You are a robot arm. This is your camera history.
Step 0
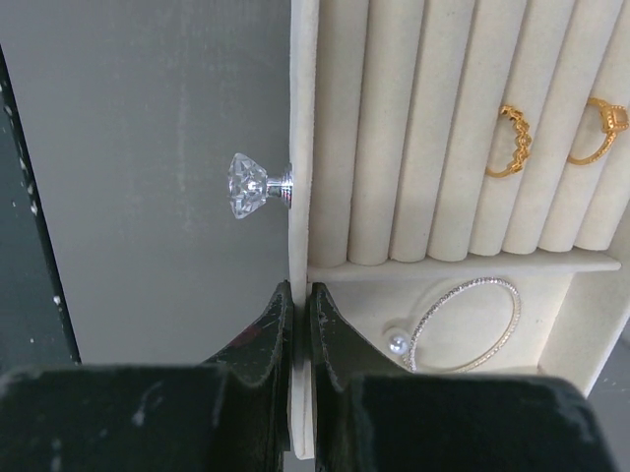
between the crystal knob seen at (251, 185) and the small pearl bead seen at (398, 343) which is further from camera small pearl bead
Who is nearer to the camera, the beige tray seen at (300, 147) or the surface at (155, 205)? beige tray seen at (300, 147)
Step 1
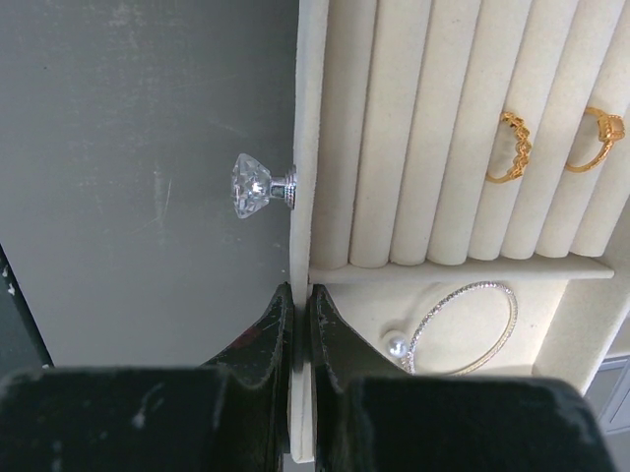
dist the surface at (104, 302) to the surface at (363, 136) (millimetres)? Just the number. 157
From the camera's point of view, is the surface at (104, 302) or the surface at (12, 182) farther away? surface at (104, 302)
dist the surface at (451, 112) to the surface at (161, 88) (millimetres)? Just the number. 118
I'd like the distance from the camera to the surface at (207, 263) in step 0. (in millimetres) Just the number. 211
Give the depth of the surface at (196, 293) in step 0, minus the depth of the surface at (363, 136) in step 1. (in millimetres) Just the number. 65
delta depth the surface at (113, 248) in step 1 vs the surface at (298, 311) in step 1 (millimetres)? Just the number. 76
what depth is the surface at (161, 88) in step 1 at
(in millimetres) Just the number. 158
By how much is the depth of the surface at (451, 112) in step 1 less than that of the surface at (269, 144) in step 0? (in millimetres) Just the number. 36
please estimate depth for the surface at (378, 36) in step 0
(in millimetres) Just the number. 138
